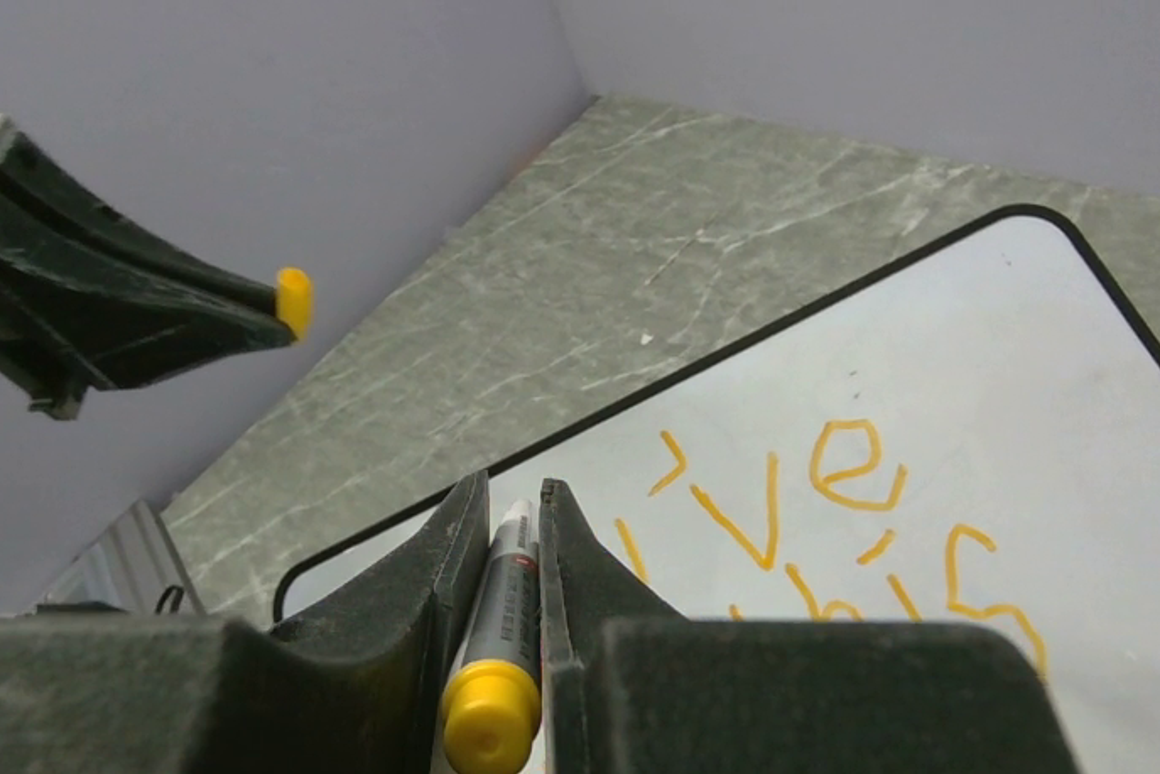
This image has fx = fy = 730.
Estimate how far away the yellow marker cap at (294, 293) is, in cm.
32.1
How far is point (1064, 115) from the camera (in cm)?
50.9
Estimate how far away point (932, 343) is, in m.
0.326
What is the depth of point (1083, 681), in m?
0.295
